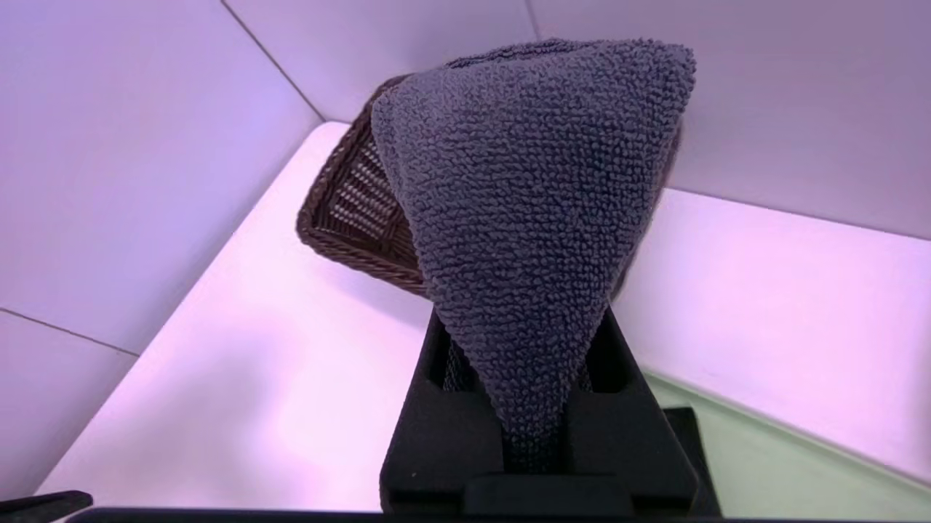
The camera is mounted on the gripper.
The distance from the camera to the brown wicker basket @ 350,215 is 46.4 cm.
